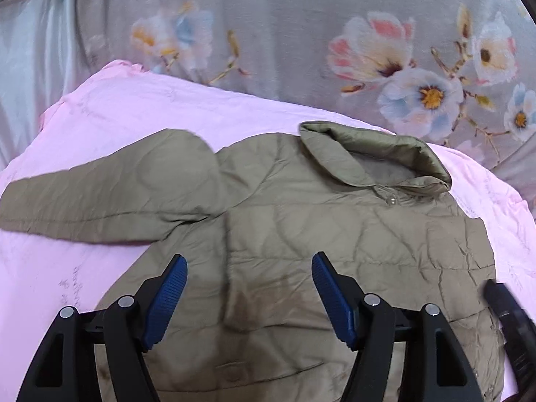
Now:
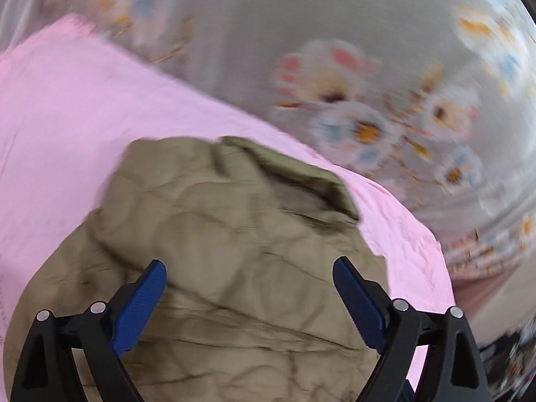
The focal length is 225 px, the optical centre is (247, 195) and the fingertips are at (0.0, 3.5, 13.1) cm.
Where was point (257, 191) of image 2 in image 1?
[349, 167]
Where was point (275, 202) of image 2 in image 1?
[369, 177]
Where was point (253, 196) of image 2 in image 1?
[347, 172]
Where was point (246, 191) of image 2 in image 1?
[338, 168]
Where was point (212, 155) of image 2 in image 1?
[298, 143]
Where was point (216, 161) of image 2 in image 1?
[303, 147]
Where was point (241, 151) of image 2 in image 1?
[322, 134]
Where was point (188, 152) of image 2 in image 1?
[273, 144]
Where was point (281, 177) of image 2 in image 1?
[366, 155]
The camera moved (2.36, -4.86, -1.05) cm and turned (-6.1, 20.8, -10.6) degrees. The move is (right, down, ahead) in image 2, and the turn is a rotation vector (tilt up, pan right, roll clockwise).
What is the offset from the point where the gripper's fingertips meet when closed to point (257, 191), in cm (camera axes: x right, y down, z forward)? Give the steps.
In image 1: (349, 167)
Lens distortion: small
Corrected for the turn = (349, 167) rotated by (6.1, -20.8, 10.6) degrees = (267, 157)
Disparity in y = 157 - 191 = -34 px
Pixels from centre = 157 - 195 = -38 px
Depth = (focal length * move down - pixels from centre * move ahead) / disparity = (225 * (-4.86) - (-38) * (-1.05)) / (-34) = (-1093.5 - 39.9) / (-34) = -1133.4 / (-34) = 33.3 cm
Right of the camera = (x - centre x) * depth / focal length = (257 - 247) * 33.3 / 225 = 1.5 cm
Down from the camera = (y - centre y) * depth / focal length = (191 - 195) * 33.3 / 225 = -0.6 cm
From the fingertips = (right, down, depth) - fingertips = (1.5, -0.6, 33.3) - (0.0, 3.5, 13.1) = (1.5, -4.1, 20.2) cm
Is that point where the fingertips would close? no
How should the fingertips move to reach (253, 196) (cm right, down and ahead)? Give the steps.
In image 1: (347, 172)
Lens distortion: small
Corrected for the turn = (347, 172) rotated by (6.1, -20.8, 10.6) degrees = (265, 161)
Disparity in y = 161 - 196 = -35 px
Pixels from centre = 161 - 195 = -34 px
Depth = (focal length * move down - pixels from centre * move ahead) / disparity = (225 * (-4.86) - (-34) * (-1.05)) / (-35) = (-1093.5 - 35.7) / (-35) = -1129.2 / (-35) = 32.3 cm
Right of the camera = (x - centre x) * depth / focal length = (253 - 247) * 32.3 / 225 = 0.9 cm
Down from the camera = (y - centre y) * depth / focal length = (196 - 195) * 32.3 / 225 = 0.1 cm
From the fingertips = (right, down, depth) - fingertips = (0.9, 0.1, 32.3) - (0.0, 3.5, 13.1) = (0.9, -3.4, 19.2) cm
Is that point where the fingertips would close? no
